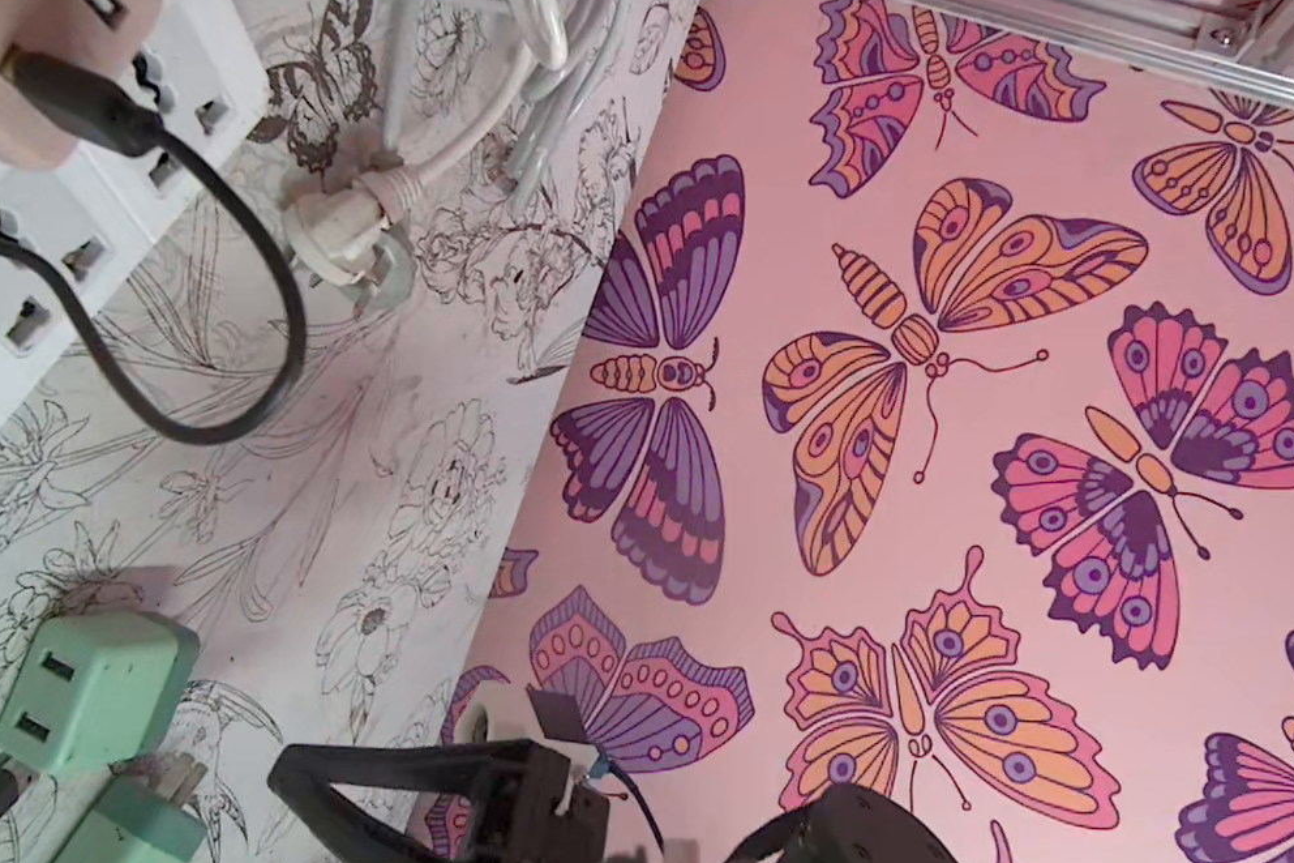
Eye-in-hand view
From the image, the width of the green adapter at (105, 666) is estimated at 4.7 centimeters.
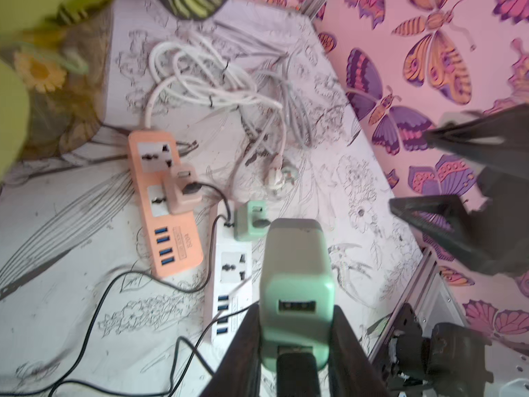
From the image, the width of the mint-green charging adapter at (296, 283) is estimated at 2.4 centimeters.
